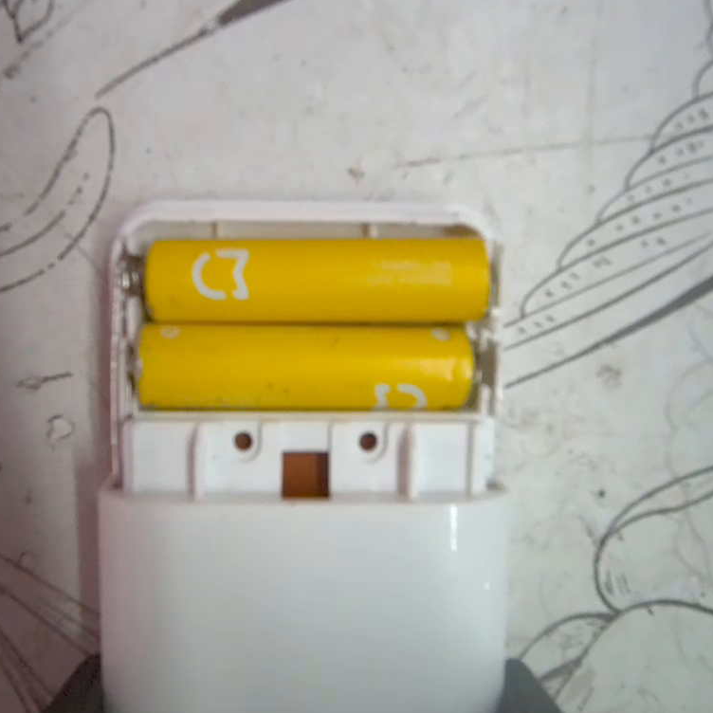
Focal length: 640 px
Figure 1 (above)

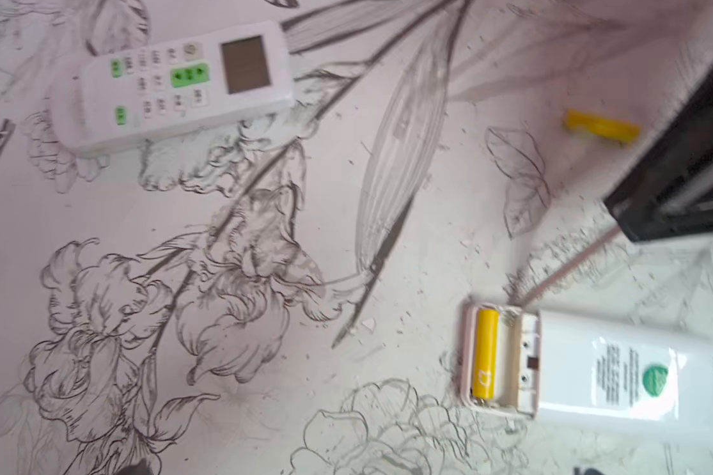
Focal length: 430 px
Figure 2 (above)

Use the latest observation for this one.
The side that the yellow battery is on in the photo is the right.
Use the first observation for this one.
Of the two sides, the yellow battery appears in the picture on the left.
